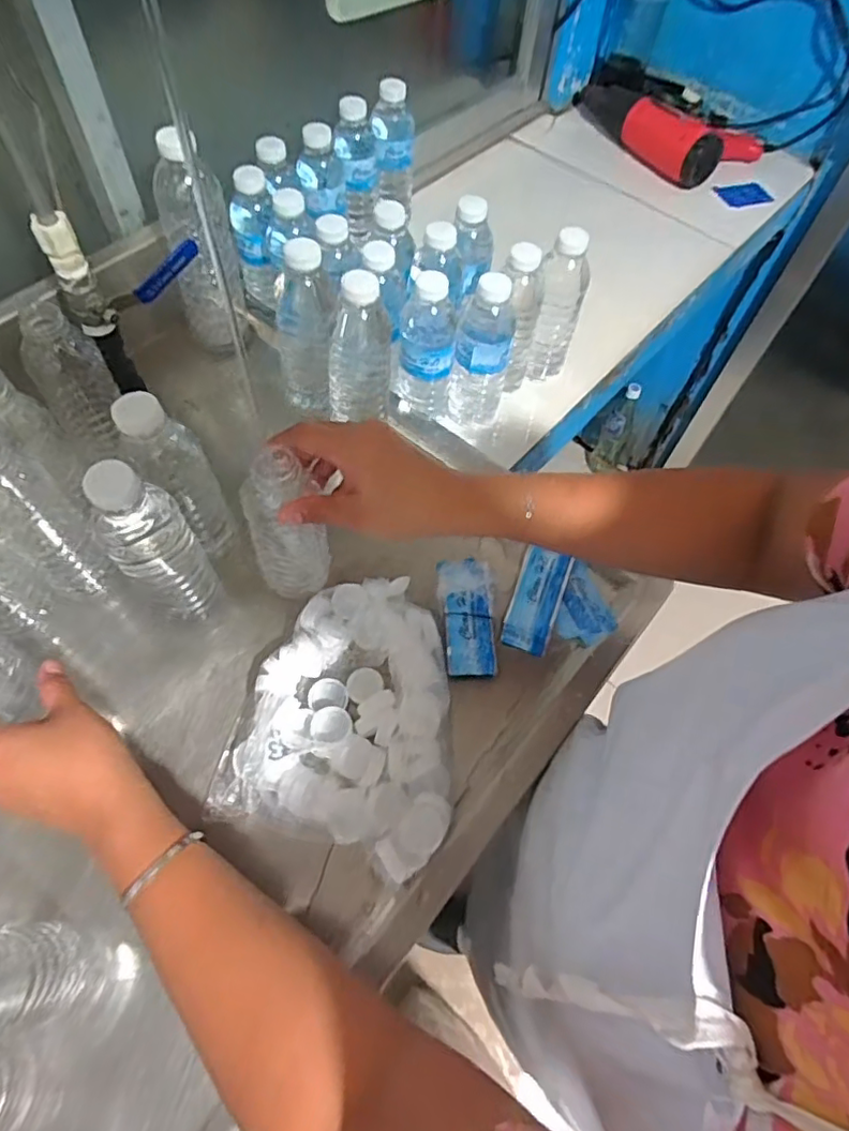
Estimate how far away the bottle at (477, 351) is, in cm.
63.8
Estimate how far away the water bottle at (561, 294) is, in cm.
65.9
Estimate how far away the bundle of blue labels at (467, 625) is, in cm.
53.4
